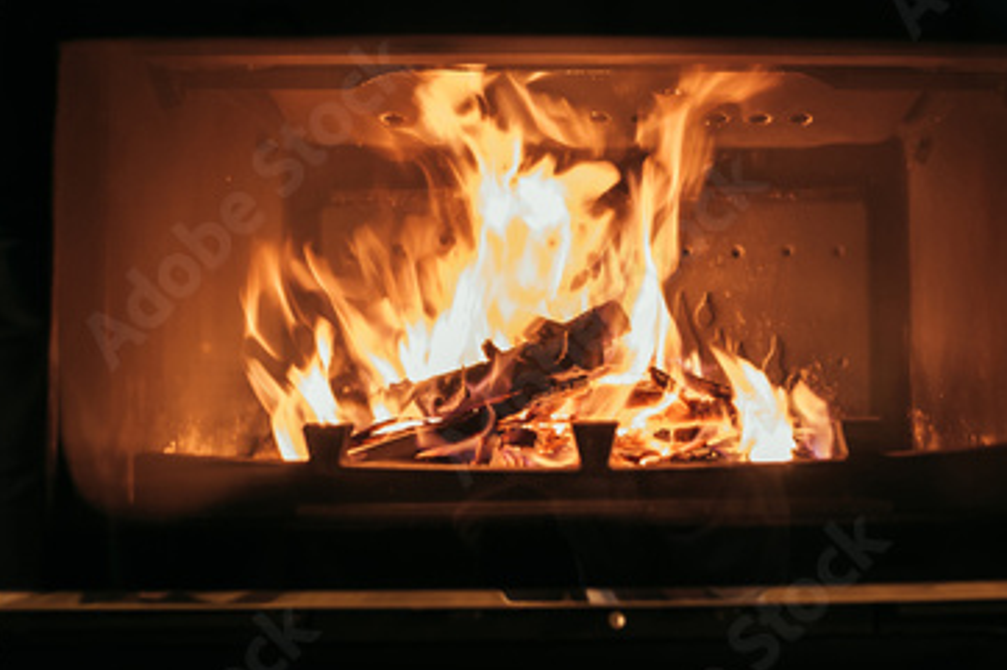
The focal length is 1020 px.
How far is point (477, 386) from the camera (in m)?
0.85
